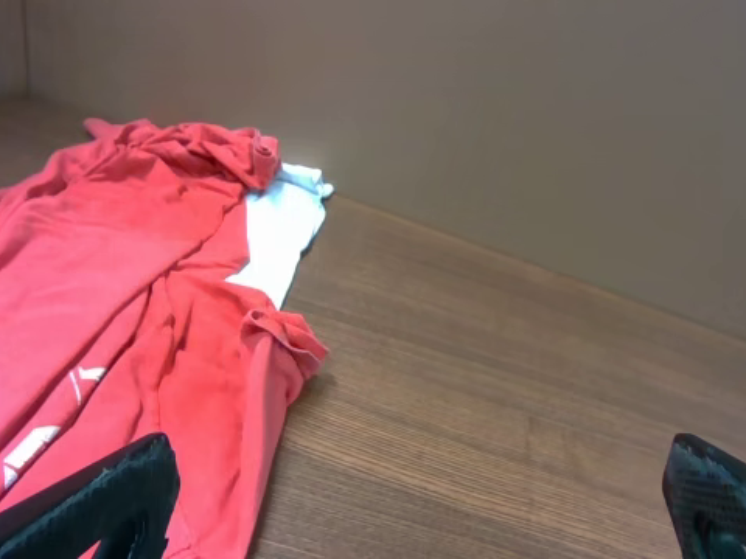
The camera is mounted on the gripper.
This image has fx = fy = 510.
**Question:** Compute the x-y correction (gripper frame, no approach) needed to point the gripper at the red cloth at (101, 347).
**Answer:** Move 0.173 m to the left and 0.078 m down.

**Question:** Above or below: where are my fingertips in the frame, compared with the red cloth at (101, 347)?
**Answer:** The fingertips appear below the red cloth at (101, 347) in the frame.

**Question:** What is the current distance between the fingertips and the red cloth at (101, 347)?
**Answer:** The red cloth at (101, 347) is 0.245 m away.

